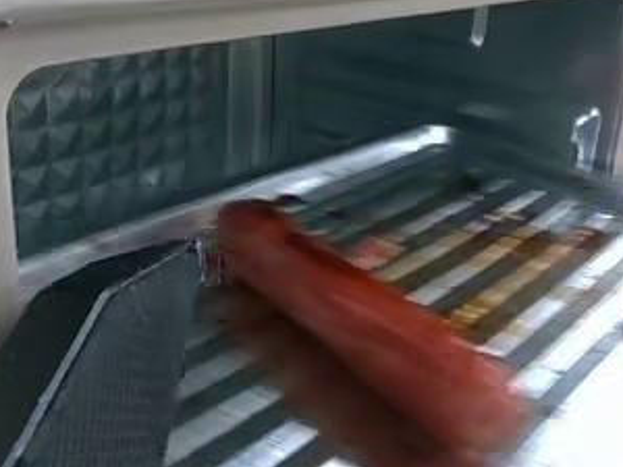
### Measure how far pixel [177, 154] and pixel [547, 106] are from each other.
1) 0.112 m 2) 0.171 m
2)

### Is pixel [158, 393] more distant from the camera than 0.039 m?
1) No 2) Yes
2)

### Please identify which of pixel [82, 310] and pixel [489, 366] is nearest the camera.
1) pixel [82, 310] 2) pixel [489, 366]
1)

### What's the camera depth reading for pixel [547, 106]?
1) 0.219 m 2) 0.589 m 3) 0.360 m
3)

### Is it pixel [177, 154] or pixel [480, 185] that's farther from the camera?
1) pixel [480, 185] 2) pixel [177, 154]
2)

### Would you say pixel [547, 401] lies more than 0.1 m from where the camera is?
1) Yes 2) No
1)

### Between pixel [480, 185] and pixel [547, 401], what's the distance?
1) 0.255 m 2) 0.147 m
2)

